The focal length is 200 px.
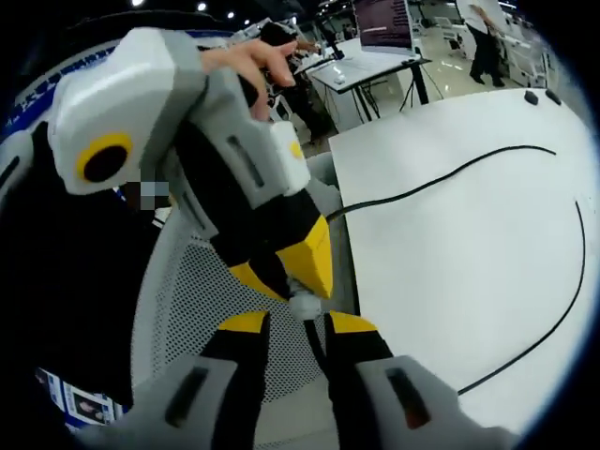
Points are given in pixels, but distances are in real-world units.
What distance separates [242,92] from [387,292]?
0.853ft

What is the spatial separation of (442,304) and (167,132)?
299mm

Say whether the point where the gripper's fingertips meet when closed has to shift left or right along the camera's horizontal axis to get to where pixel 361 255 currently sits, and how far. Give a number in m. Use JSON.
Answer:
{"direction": "right", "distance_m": 0.086}

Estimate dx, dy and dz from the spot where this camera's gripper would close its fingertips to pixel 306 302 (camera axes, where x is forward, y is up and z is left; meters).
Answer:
(-0.014, 0.018, 0.001)

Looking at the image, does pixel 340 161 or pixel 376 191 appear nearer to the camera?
pixel 376 191

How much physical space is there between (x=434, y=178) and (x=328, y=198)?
0.202 meters

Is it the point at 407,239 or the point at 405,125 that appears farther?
the point at 405,125

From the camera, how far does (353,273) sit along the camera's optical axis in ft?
1.021

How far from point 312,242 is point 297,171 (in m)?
0.033

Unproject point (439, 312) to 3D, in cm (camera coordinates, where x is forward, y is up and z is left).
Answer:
(18.1, -10.3, -16.8)

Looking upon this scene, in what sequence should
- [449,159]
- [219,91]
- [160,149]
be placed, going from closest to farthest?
1. [219,91]
2. [160,149]
3. [449,159]

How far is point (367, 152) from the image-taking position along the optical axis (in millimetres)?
399

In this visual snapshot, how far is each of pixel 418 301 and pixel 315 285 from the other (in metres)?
0.183

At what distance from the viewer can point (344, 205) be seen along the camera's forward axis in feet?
1.164

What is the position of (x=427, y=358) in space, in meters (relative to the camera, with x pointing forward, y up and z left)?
(0.157, -0.153, -0.148)

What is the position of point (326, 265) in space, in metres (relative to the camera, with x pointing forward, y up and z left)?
(0.102, -0.020, -0.014)

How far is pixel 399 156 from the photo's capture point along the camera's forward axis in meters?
0.346

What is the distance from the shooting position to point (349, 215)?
0.337 meters

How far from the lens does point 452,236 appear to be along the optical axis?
218 mm

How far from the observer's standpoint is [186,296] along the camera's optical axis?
6.81 inches

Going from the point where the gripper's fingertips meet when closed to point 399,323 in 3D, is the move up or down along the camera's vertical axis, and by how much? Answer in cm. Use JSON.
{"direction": "down", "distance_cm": 5.8}

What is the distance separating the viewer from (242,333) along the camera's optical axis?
0.082 metres

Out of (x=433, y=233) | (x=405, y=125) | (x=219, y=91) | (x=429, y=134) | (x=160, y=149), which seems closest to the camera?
(x=219, y=91)

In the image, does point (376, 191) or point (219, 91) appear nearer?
point (219, 91)

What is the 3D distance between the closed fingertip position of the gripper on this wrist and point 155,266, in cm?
15.2

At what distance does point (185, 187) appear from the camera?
0.100 m

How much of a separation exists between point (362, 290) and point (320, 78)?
23.33 inches
